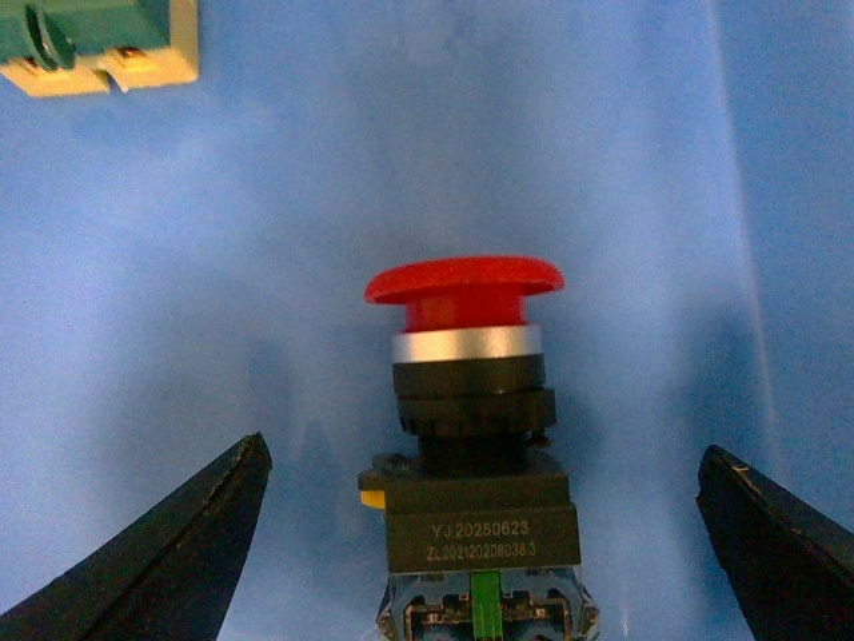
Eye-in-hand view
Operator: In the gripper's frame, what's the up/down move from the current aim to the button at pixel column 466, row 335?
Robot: 22 millimetres up
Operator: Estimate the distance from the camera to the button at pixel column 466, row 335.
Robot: 93 millimetres
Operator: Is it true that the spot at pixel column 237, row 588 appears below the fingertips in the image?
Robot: yes
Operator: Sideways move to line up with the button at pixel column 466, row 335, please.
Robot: 2 millimetres to the left
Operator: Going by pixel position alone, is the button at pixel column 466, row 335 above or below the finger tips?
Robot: above
